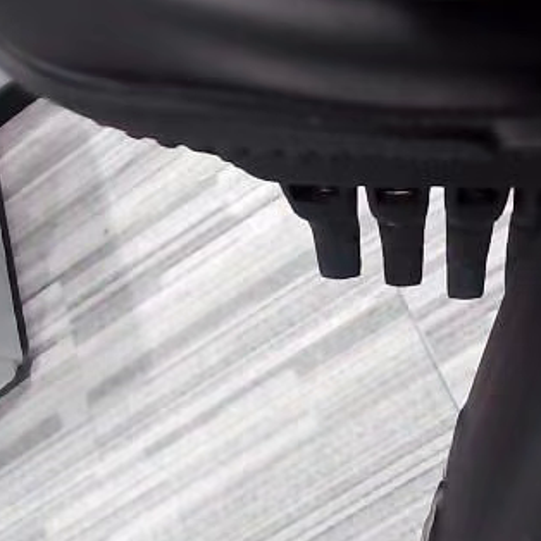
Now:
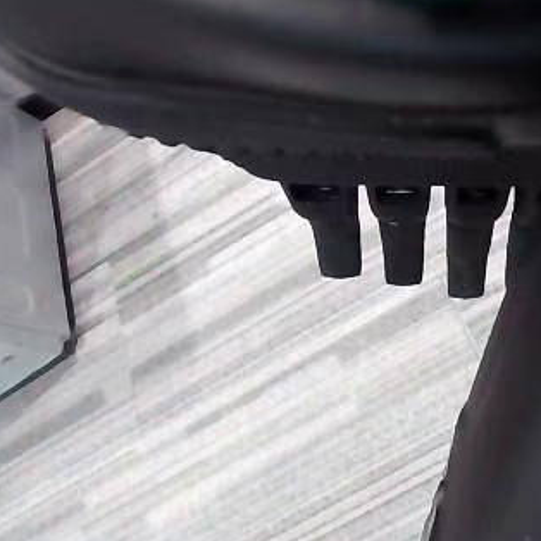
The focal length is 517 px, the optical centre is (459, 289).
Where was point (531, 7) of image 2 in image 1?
on the gripper
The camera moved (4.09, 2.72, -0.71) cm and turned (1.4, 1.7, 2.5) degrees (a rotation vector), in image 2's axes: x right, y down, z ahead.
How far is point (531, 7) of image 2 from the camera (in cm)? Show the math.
In image 1: it moves with the camera, so can't triangulate
Depth by eye ≈ 4.7 cm
